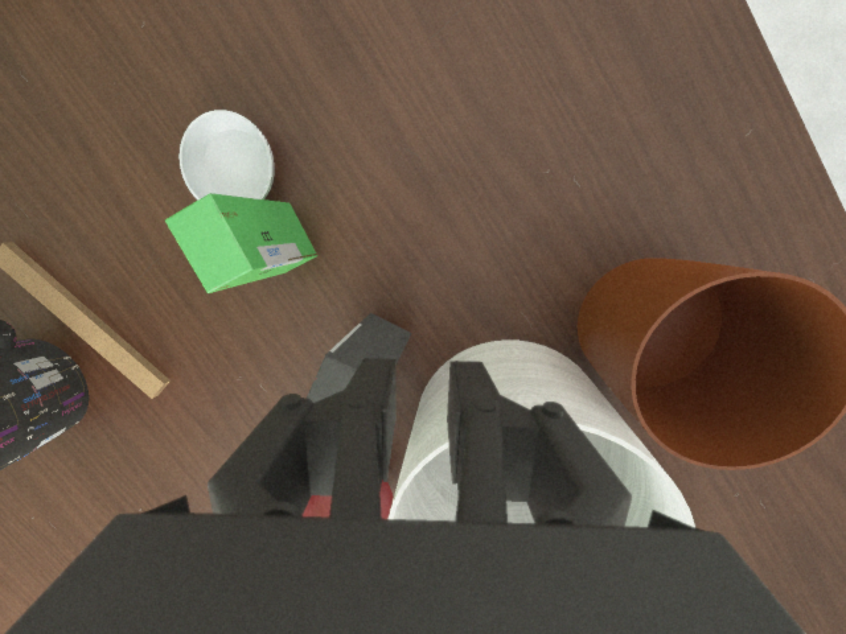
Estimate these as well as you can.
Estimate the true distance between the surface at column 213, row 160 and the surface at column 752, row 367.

~352 millimeters

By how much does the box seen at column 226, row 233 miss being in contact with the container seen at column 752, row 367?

~180 millimeters

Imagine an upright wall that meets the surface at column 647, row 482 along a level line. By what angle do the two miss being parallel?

~0 deg

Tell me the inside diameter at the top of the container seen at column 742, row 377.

~87 millimeters

